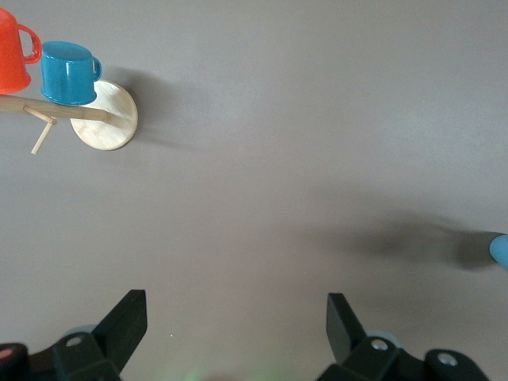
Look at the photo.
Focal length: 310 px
Input: Is the breadth of the blue cup at (71, 71) smaller than 6 centimetres?
Output: no
Input: Depth to the blue cup at (71, 71), please. No need to be exact. Spell it out.
Output: forty-three centimetres
